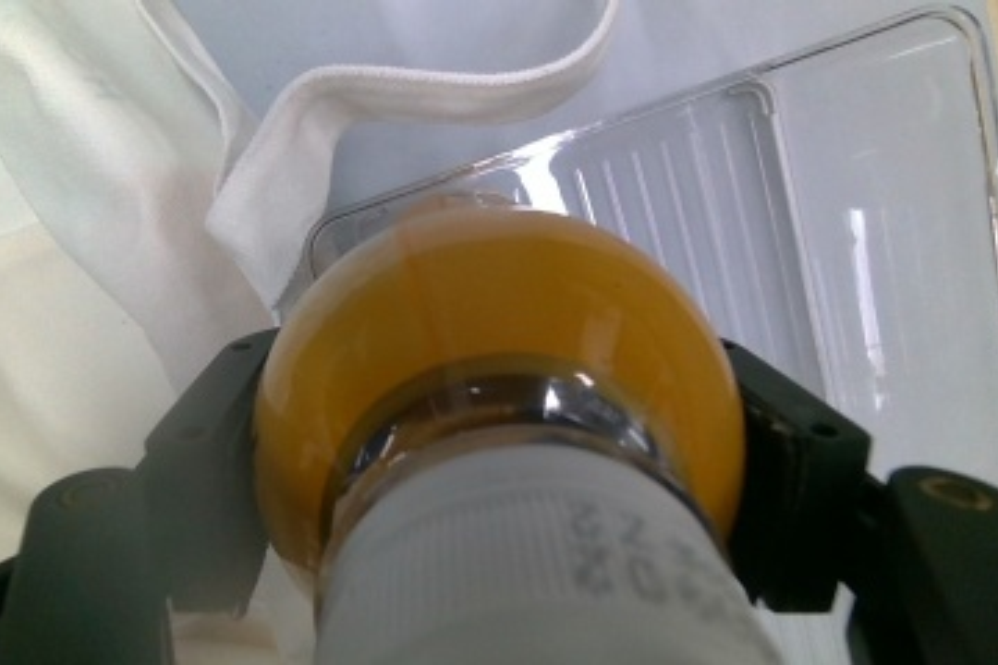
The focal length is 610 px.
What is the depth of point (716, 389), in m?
0.078
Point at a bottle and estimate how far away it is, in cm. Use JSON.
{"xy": [500, 450], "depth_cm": 6.1}
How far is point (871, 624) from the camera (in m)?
0.069
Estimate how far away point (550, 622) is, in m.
0.044
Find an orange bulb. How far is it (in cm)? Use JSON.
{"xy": [483, 286], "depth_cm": 7.4}
